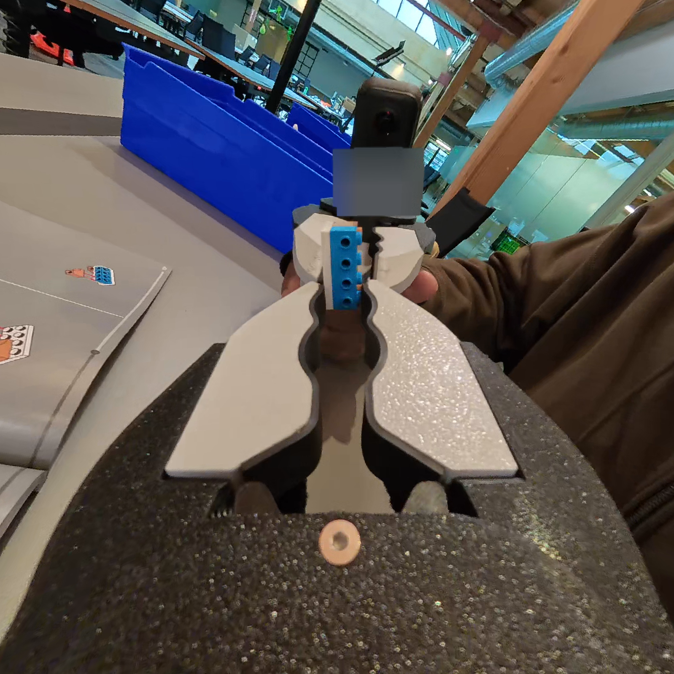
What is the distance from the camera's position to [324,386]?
26.7 centimetres

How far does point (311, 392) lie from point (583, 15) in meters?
2.020

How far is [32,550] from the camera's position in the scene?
126 millimetres

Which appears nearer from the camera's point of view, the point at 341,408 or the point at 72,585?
the point at 72,585

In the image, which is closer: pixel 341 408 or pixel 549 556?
pixel 549 556

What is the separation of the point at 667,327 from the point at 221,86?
614 mm

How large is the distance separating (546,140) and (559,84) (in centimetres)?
337.0

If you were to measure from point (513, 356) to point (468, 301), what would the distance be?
4.44 inches

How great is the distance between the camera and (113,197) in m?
0.308

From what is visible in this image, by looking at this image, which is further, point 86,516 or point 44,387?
point 44,387

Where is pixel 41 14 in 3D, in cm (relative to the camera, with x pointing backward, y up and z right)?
(-136.5, 138.1, -125.6)

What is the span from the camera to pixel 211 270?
30.3 cm

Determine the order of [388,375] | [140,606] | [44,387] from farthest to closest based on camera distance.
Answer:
[44,387] → [388,375] → [140,606]

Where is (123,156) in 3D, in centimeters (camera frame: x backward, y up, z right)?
(-37.8, 20.9, -24.4)

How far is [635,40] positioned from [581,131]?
0.868 m

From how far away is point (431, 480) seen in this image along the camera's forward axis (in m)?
0.066

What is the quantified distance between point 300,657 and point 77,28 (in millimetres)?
2874

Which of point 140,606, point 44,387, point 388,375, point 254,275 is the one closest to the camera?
point 140,606

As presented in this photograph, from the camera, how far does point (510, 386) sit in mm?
81

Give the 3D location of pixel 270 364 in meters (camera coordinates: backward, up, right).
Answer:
(-0.088, -0.006, -0.017)

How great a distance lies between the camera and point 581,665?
0.042 meters

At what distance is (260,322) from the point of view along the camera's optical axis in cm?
10.3

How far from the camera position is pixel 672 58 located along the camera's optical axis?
102.60 inches
